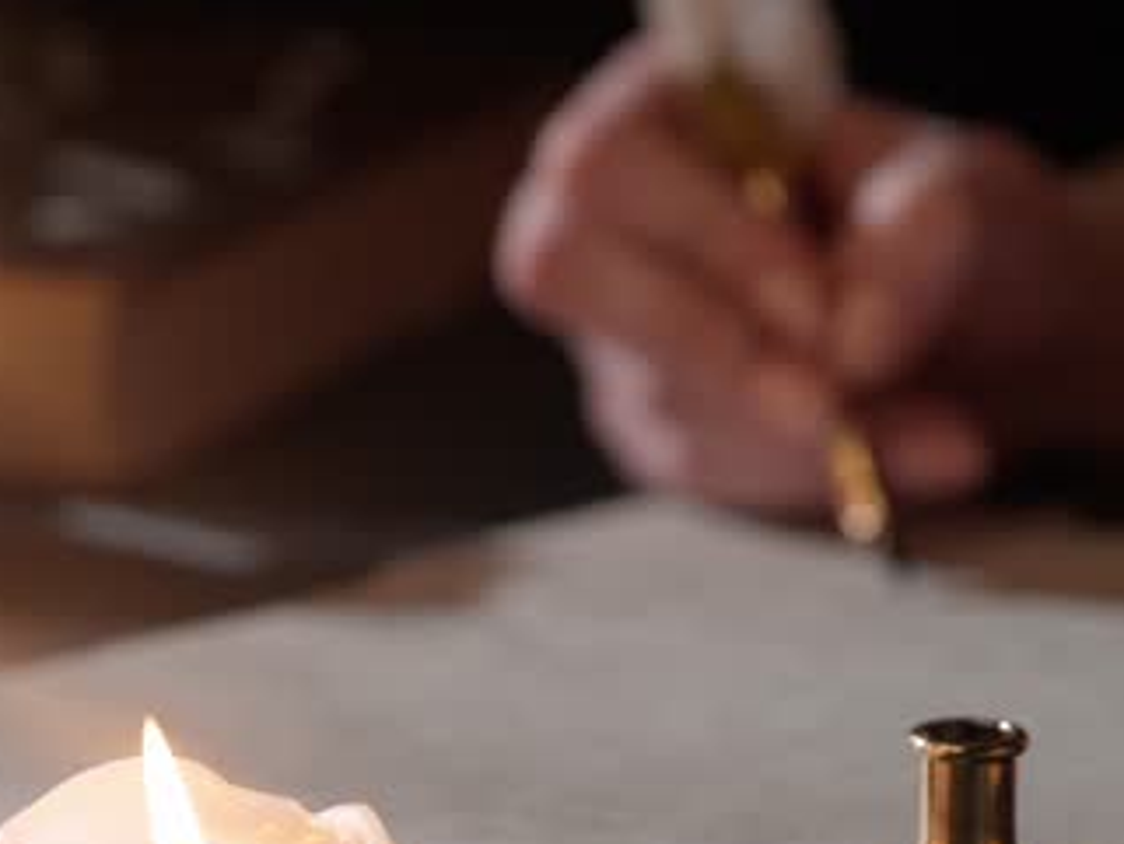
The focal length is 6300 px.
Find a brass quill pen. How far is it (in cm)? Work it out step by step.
Location: (786, 201)
Edges: (723, 61), (891, 565)
Span in the image = √((891 − 723)² + (565 − 61)²) = 531 px
Actual span ≈ 10.8 cm
Depth = focal length × actual span ÷ span in the image = 6300 × 10.8 ÷ 531 = 128.1 cm
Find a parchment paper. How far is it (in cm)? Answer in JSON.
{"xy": [649, 726], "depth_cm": 105.1}
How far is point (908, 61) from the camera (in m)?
1.579
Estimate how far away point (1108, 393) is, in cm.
138.5
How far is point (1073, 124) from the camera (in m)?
1.581
